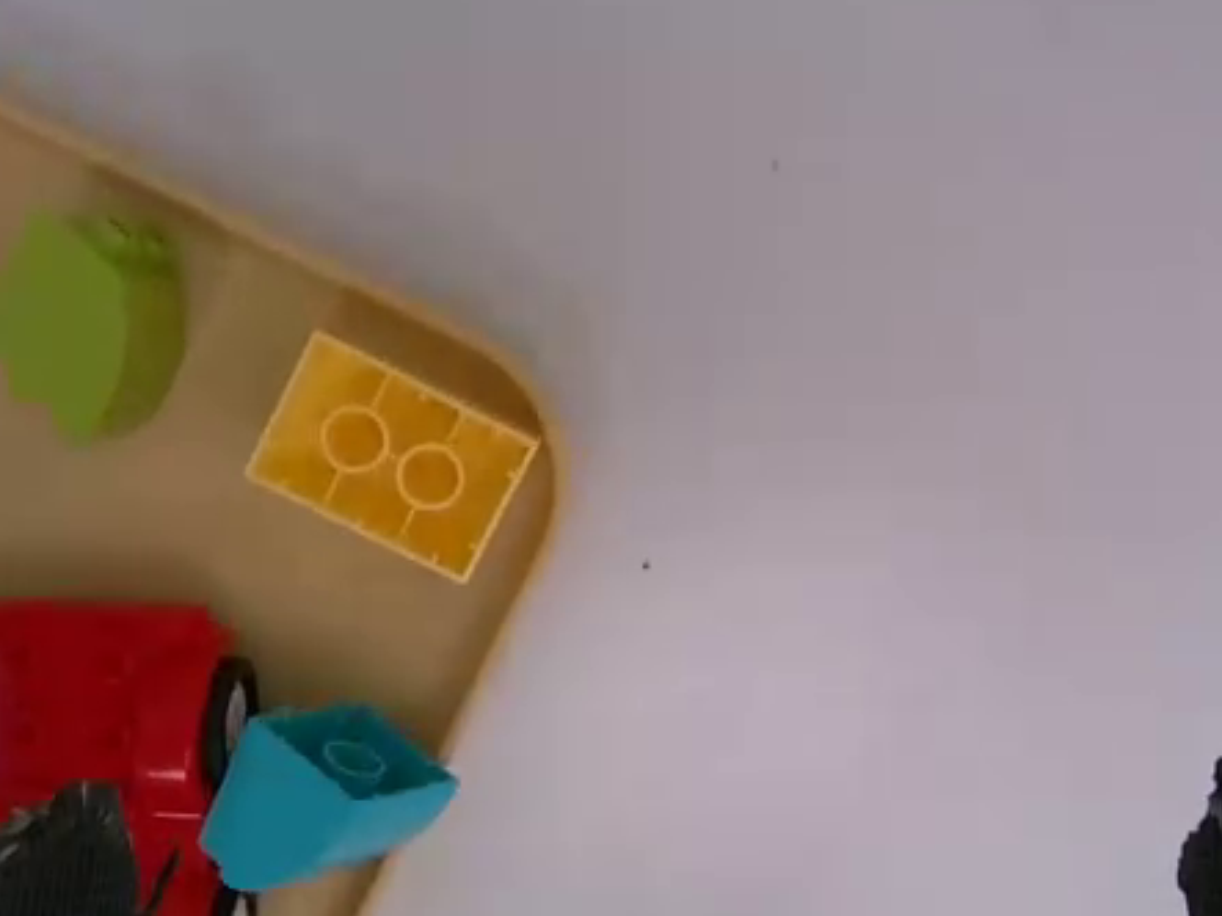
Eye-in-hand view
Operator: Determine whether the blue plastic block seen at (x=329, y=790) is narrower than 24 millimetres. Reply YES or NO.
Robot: NO
